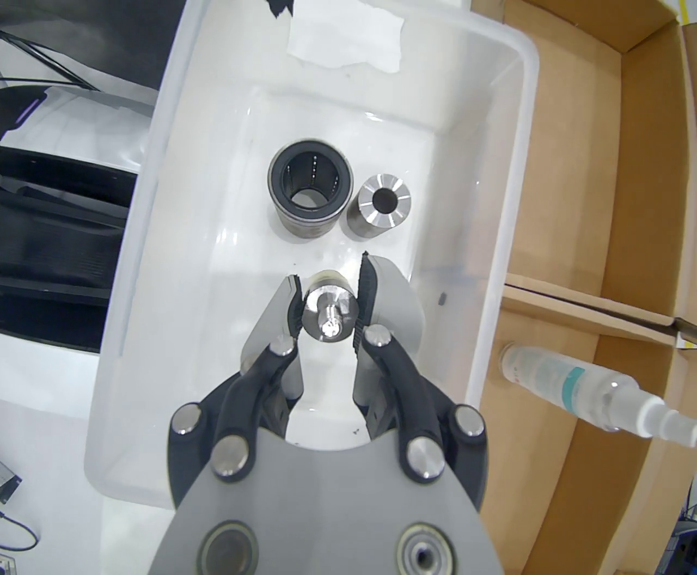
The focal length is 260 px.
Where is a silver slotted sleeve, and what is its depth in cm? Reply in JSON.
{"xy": [380, 205], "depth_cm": 18.9}
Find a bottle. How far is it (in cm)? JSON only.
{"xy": [572, 386], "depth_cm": 17.2}
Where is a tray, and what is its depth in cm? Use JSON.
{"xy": [512, 179], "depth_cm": 14.2}
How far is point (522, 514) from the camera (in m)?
0.253
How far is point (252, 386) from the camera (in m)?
0.074
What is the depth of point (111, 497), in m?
0.118
